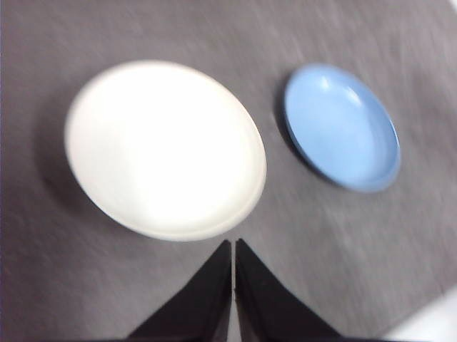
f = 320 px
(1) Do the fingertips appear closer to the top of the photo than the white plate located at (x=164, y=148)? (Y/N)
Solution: N.
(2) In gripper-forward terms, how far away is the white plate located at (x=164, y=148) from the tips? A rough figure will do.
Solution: The white plate located at (x=164, y=148) is 23 cm ahead.
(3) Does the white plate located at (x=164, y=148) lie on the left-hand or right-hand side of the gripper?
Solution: Left, that's it.
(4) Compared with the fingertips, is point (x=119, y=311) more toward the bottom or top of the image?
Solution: Point (x=119, y=311) is closer to the bottom edge than the fingertips.
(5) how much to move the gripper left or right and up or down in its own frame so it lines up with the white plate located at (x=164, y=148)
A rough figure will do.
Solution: The sideways and vertical offset from the gripper's axis to the white plate located at (x=164, y=148) is 8 cm to the left and 3 cm down.
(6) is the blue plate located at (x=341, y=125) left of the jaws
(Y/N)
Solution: N.
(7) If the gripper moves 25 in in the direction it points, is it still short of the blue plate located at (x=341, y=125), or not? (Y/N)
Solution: N.
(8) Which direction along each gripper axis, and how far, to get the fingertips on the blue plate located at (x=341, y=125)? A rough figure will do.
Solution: In the end effector's own frame, reaching the blue plate located at (x=341, y=125) takes a move of 16 cm to the right, 4 cm down and 38 cm forward.
